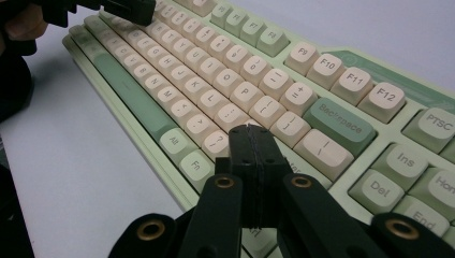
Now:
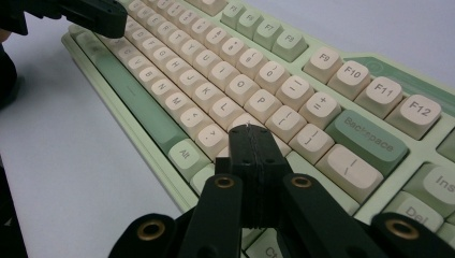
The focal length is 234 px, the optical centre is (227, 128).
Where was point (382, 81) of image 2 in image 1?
[353, 71]
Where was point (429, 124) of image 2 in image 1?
[395, 108]
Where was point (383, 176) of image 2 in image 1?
[353, 156]
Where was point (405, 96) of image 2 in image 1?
[374, 84]
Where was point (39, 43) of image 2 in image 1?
[41, 45]
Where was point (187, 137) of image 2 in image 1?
[176, 126]
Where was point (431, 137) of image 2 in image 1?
[398, 120]
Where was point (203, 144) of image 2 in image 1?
[191, 131]
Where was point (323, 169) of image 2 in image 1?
[300, 151]
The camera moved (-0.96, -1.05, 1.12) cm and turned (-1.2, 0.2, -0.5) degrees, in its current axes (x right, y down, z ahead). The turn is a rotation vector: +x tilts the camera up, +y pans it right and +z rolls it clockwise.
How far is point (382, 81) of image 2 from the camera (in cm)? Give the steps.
Match in image 1: (353, 71)
Lens distortion: small
Without the rotation = (353, 71) rotated by (1.2, -0.2, 0.5) degrees = (353, 67)
Parallax in x = 353 - 382 = -29 px
Pixels from centre = 353 - 227 = 126 px
Depth = (focal length · move right - pixels from centre · move ahead) / parallax = (234 · (-0.96) - 126 · 1.12) / (-29) = (-224.64 - 141.12) / (-29) = -365.76 / (-29) = 12.6 cm
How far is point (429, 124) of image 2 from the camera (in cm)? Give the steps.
Match in image 1: (395, 108)
Lens distortion: small
Without the rotation = (395, 108) rotated by (1.2, -0.2, 0.5) degrees = (394, 105)
Parallax in x = 394 - 429 = -35 px
Pixels from centre = 394 - 227 = 167 px
Depth = (focal length · move right - pixels from centre · move ahead) / parallax = (234 · (-0.96) - 167 · 1.12) / (-35) = (-224.64 - 187.04) / (-35) = -411.68 / (-35) = 11.8 cm
